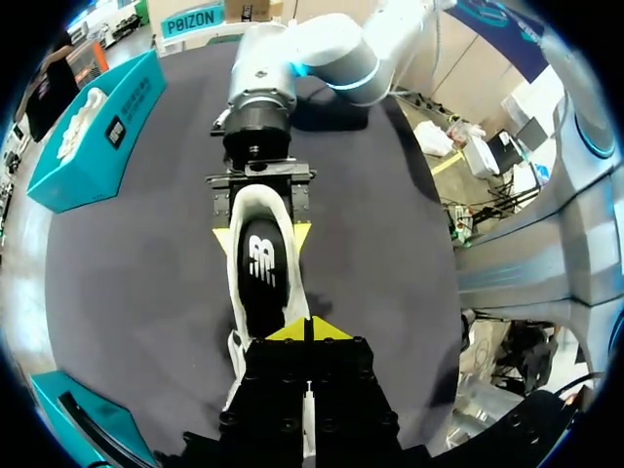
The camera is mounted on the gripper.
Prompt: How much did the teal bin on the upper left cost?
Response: Can't tell from the photo.

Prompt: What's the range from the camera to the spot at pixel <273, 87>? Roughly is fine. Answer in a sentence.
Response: The spot at pixel <273, 87> is at a depth of 20 cm.

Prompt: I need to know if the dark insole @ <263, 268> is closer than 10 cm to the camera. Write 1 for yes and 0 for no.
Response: 0

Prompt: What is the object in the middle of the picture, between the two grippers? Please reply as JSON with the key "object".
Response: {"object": "shoe"}

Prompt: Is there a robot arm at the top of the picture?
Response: Yes, a white robot arm reaches down from the top.

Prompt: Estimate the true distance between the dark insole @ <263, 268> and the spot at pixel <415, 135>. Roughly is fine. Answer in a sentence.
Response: The Euclidean distance from the dark insole @ <263, 268> to the spot at pixel <415, 135> measures 183 cm.

